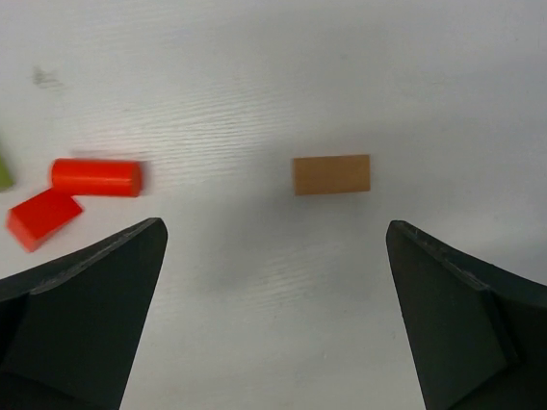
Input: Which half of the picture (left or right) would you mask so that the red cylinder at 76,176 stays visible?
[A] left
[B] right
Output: [B] right
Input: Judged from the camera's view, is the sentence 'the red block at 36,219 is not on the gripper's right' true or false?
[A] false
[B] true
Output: [B] true
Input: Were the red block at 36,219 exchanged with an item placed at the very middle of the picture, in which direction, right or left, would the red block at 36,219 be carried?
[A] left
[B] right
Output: [B] right
